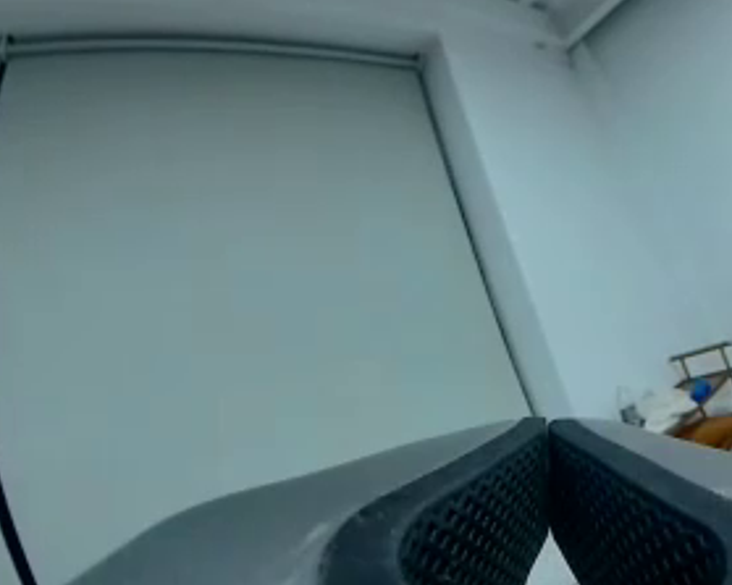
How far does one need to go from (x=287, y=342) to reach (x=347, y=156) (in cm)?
72.3

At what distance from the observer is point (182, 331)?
121.9 centimetres

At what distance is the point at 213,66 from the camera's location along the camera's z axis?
1433 millimetres

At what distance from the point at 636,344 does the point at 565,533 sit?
1775 mm

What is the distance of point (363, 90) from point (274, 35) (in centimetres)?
43.3

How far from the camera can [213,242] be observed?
51.45 inches

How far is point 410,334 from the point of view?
4.697ft

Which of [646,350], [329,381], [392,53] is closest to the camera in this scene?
[329,381]

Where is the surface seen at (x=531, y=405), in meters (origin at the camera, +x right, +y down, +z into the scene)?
(0.627, 0.474, 1.494)

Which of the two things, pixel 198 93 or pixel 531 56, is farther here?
pixel 531 56

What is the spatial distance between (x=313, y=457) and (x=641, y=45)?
7.943ft

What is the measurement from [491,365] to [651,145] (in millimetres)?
1454

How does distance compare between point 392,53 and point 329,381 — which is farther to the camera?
point 392,53

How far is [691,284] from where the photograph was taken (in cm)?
156.4

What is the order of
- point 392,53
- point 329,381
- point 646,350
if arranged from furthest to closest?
point 392,53 > point 646,350 > point 329,381

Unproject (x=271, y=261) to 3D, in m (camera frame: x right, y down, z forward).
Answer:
(-0.303, -0.096, 1.349)

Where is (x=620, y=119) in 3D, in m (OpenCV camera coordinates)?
(1.356, -0.968, 1.740)

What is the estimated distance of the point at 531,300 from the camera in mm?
1378

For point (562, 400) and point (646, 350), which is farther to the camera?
point (646, 350)

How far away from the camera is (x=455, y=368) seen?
144.6 centimetres

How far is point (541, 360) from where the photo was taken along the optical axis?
4.575ft

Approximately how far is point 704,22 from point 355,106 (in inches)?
69.33

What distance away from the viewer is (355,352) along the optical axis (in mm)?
1358
